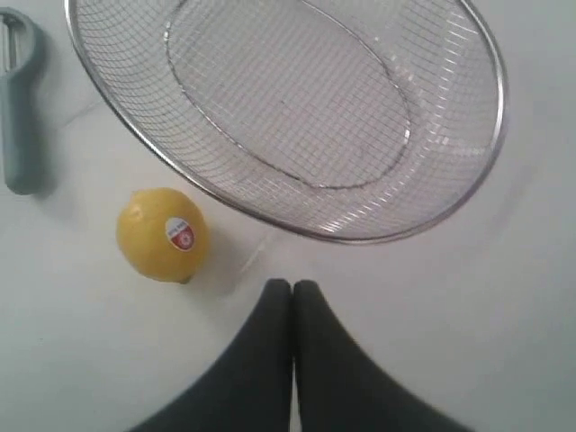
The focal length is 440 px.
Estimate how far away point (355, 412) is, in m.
0.06
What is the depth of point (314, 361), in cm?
7.8
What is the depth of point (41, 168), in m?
0.35
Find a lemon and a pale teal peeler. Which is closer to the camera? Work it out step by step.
Lemon: at (163, 236), depth ≈ 27.1 cm
Pale teal peeler: at (21, 134), depth ≈ 34.2 cm
Depths: 27.1 < 34.2
Closer: lemon
